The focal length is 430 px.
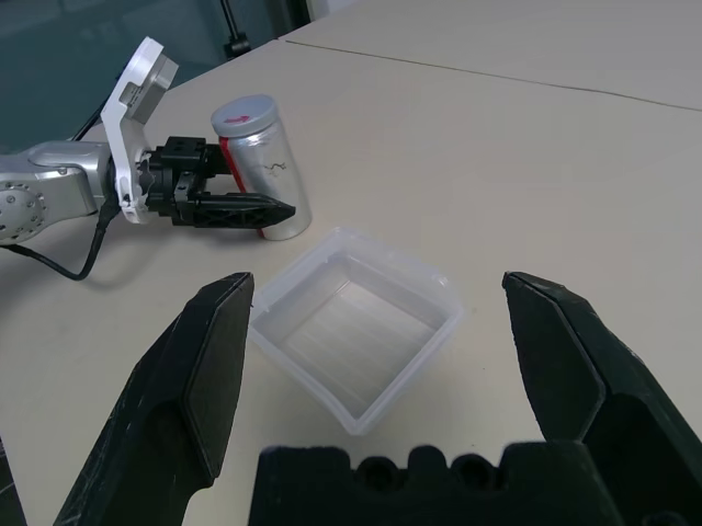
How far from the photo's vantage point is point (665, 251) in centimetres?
27.8

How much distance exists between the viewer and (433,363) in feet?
0.835

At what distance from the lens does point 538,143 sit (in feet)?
1.300

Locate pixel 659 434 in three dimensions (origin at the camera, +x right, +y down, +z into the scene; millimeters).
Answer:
(51, 28, 68)

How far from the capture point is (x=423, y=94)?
523 mm

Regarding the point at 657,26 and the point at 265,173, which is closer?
the point at 265,173

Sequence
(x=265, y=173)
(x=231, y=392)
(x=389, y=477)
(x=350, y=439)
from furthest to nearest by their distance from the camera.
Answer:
(x=265, y=173) > (x=350, y=439) > (x=231, y=392) > (x=389, y=477)

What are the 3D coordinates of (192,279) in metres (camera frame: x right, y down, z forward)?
(-0.126, 0.015, 0.360)

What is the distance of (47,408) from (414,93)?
48.6cm

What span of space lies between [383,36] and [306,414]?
0.665 m

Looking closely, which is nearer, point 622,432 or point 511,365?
point 622,432

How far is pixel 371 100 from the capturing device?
21.32 inches

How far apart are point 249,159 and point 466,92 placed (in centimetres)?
30.0

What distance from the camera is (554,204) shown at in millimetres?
333

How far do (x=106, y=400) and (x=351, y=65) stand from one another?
565 millimetres

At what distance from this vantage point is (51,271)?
1.352 ft

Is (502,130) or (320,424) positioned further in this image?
(502,130)

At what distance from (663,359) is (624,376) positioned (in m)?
0.195

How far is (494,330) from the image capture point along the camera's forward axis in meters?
0.264

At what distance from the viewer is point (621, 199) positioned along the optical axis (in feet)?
1.053

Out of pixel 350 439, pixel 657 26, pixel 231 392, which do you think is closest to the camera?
pixel 231 392

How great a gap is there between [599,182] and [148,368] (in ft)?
1.193

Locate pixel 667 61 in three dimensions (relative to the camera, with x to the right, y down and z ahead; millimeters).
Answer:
(342, -212, 449)
